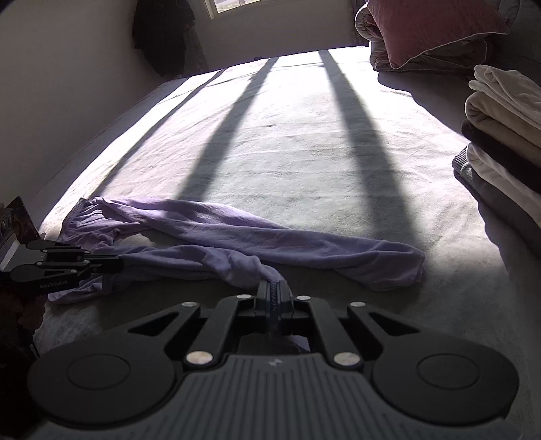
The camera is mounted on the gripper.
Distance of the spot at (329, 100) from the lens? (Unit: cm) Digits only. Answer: 58.0
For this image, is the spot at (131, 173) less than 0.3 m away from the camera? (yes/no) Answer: No.
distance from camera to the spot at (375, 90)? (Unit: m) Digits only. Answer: 0.569
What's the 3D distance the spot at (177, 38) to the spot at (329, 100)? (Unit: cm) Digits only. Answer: 230.2
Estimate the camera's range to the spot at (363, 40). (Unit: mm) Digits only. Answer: 1708
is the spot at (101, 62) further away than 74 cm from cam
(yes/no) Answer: Yes.
